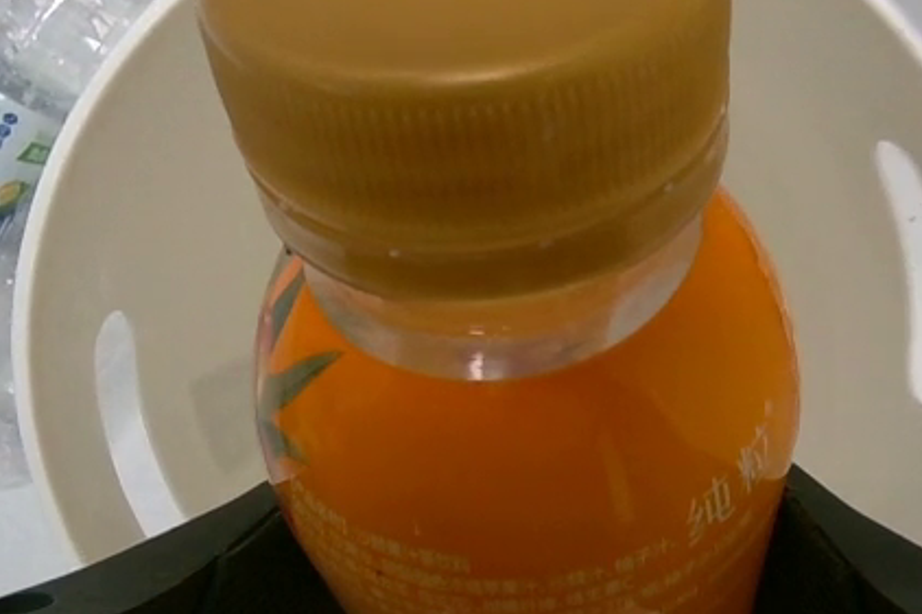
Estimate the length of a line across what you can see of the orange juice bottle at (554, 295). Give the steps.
True span ≈ 5.8 cm
Edge pixels: (257, 338), (768, 265)
Apparent span = sqrt((768 - 257)^2 + (338 - 265)^2) = 516 px
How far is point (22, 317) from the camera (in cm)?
15.4
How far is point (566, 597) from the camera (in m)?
0.09
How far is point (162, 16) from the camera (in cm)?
14.8
